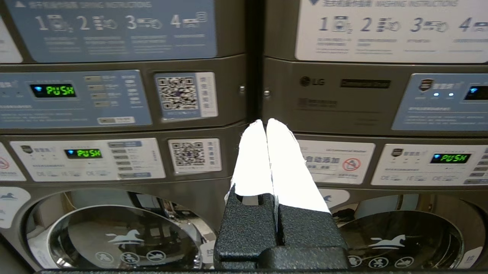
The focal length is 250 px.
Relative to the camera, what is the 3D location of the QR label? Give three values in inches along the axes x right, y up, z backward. (-4.0, -1.2, -20.2)
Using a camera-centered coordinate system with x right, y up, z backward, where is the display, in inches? (-12.8, 3.1, -16.5)
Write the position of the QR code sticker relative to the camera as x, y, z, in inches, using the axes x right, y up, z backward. (-4.7, 3.4, -16.9)
